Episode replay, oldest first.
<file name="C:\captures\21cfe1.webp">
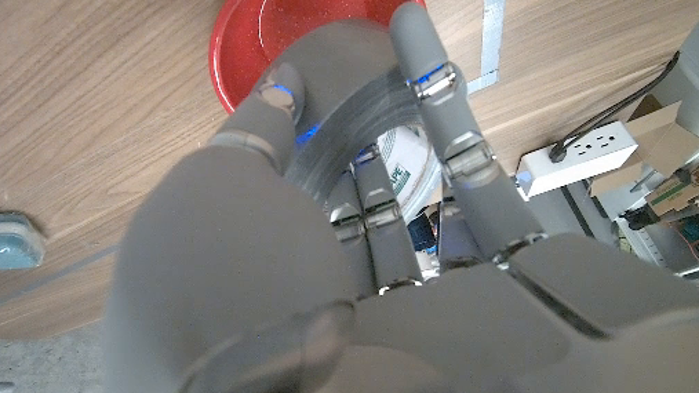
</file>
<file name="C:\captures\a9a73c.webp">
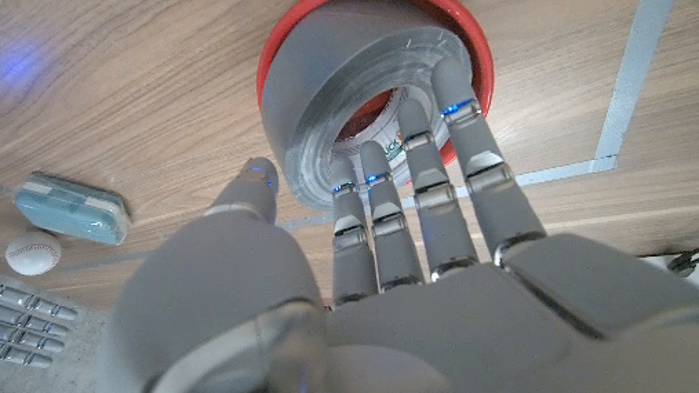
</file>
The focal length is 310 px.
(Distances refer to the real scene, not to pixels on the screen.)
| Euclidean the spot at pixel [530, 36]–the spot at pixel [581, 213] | 24 cm. |
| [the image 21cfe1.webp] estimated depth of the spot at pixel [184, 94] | 28 cm. |
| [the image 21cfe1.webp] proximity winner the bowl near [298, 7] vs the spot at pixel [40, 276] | The bowl near [298, 7]. |
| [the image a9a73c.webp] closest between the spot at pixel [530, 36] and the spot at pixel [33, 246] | The spot at pixel [530, 36]. |
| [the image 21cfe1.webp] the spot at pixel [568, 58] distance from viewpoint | 37 cm. |
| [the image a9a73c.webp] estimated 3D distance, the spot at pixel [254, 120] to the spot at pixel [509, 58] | 23 cm. |
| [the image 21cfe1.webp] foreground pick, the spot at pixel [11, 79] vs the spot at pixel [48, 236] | The spot at pixel [11, 79]. |
